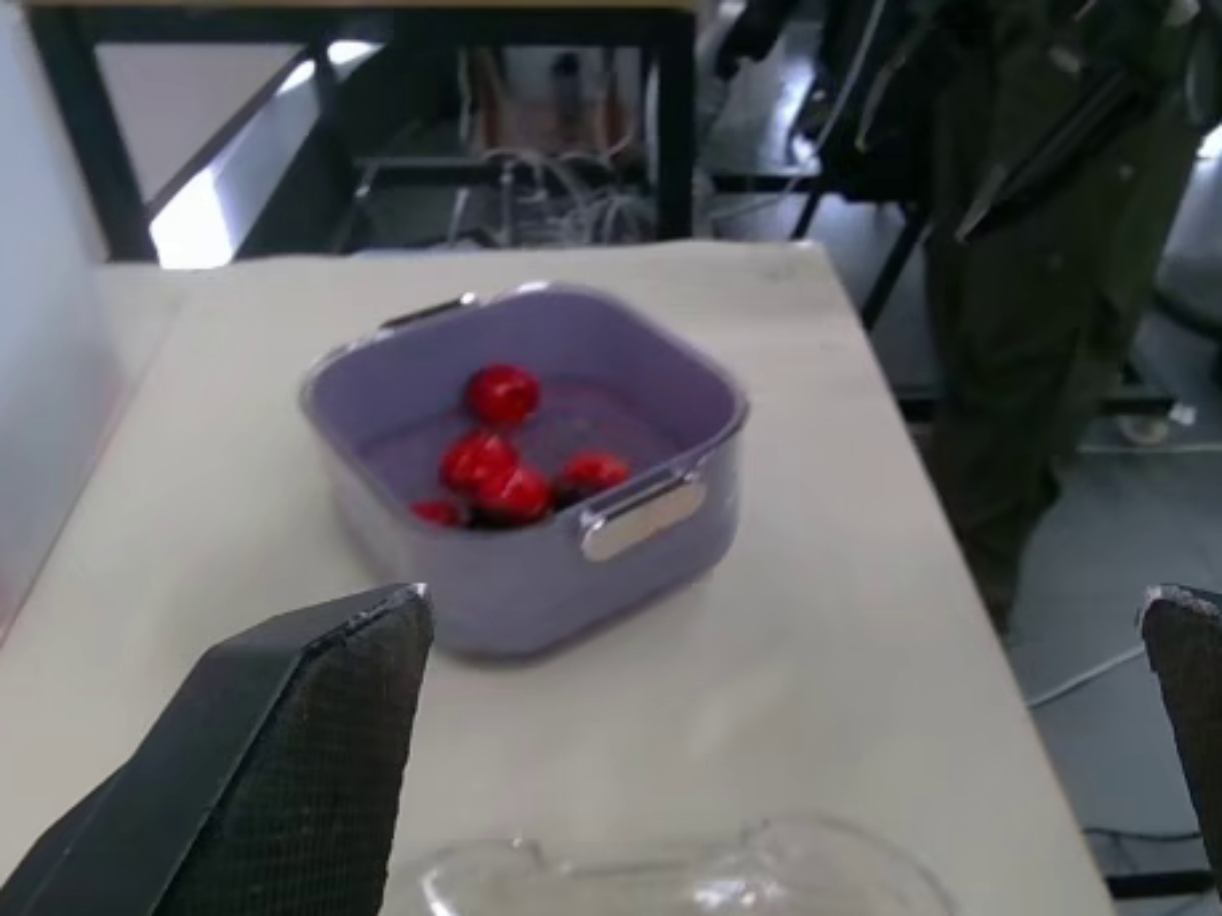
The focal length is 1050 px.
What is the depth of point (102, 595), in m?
0.429
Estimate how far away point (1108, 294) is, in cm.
101.1
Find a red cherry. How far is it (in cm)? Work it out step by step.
Position in the image: (499, 392)
Edges: (467, 396), (539, 396)
Span in pixels = 539 − 467 = 72 px
Real span ≈ 3.2 cm
Depth = focal length × real span ÷ span in pixels = 1050 × 3.2 ÷ 72 = 46.7 cm
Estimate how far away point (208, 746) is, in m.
0.065
